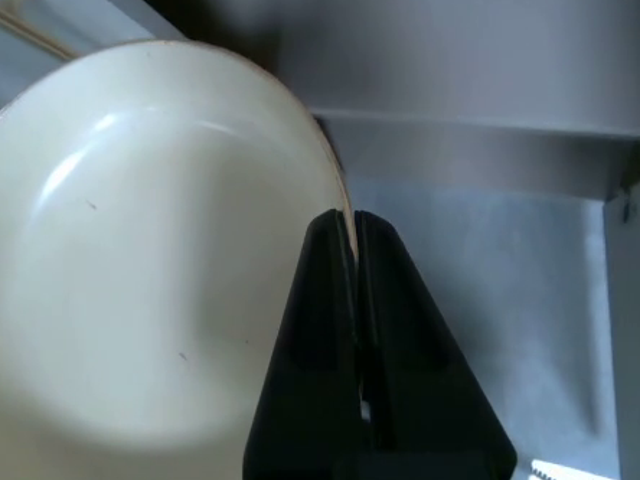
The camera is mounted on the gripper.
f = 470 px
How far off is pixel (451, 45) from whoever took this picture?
around 46.7cm
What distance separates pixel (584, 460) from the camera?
around 72.5cm
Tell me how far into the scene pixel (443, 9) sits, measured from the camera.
around 47.4cm
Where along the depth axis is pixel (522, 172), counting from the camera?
around 67.7cm
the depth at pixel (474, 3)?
around 46.5cm
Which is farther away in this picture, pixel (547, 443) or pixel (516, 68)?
pixel (547, 443)
